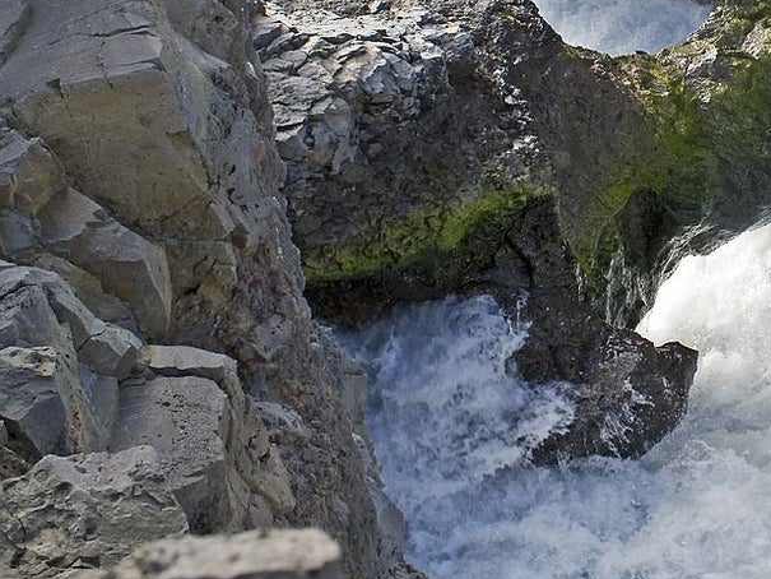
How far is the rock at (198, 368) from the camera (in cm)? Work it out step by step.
Edges: (145, 355), (237, 373)
Actual span: about 35.1 cm
Span in the image = sqrt((237 - 145)^2 + (373 - 355)^2) = 94 px
Focal length: about 1330 px
Depth = focal length * actual span / span in the image = 1330 * 35.1 / 94 = 496.6 cm
